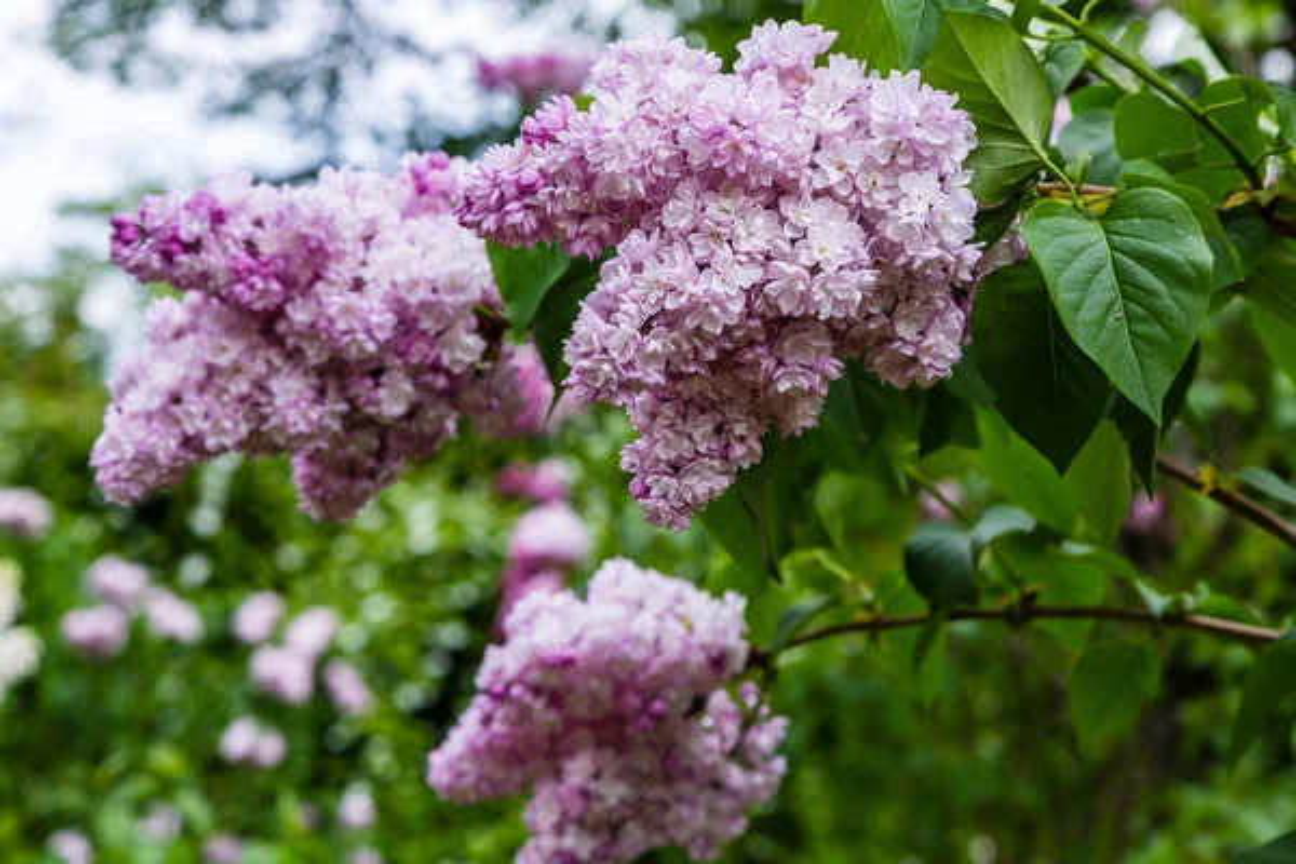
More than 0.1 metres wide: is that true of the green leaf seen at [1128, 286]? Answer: nope
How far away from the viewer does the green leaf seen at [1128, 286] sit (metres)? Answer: The green leaf seen at [1128, 286] lies at roughly 0.766 metres from the camera.
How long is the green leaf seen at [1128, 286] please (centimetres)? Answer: The span of the green leaf seen at [1128, 286] along its longest direction is 8.5 centimetres.
